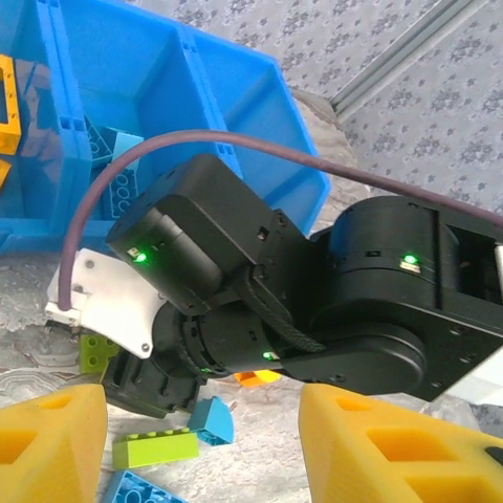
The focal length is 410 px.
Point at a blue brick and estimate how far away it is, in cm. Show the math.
Position in the image: (211, 421)
Edges: (204, 400), (216, 445)
Span in pixels = √((216 − 204)² + (445 − 400)²) = 47 px
Real span ≈ 4.3 cm
Distance = focal length × real span / span in pixels = 410 × 4.3 / 47 = 37.5 cm
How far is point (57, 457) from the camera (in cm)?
6.5
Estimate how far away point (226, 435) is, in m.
0.36
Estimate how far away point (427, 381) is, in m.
0.17
